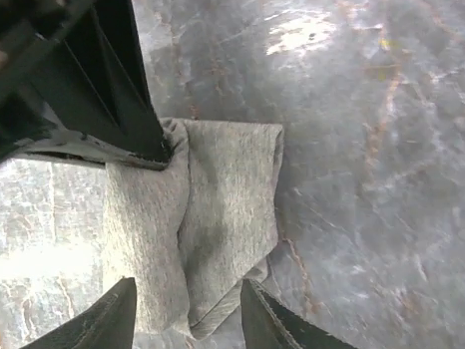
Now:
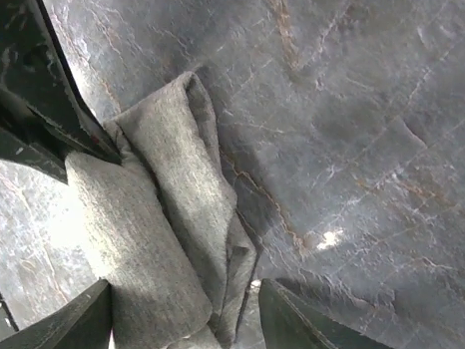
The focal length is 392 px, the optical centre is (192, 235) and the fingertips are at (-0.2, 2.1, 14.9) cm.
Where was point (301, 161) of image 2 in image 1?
[338, 252]
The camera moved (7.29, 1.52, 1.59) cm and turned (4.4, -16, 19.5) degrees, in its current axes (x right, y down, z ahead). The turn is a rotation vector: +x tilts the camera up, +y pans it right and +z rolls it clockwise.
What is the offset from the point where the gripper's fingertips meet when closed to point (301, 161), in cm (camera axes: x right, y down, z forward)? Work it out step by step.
In image 1: (338, 252)
Lens distortion: small
With the camera's turn undone = (338, 252) rotated by (-4.4, 16, -19.5) degrees = (482, 208)
Parallax in x = 482 - 301 = 181 px
Pixels from centre = 482 - 192 = 290 px
Depth = (focal length * move right - pixels from centre * move ahead) / parallax = (392 * 7.29 - 290 * 1.59) / 181 = (2857.68 - 461.1) / 181 = 2396.58 / 181 = 13.2 cm
Right of the camera = (x - centre x) * depth / focal length = (301 - 192) * 13.2 / 392 = 3.7 cm
Down from the camera = (y - centre y) * depth / focal length = (161 - 235) * 13.2 / 392 = -2.5 cm
From the fingertips = (right, down, depth) - fingertips = (3.7, -2.5, 13.2) - (-0.2, 2.1, 14.9) = (3.9, -4.6, -1.7) cm
Between the fingers? no
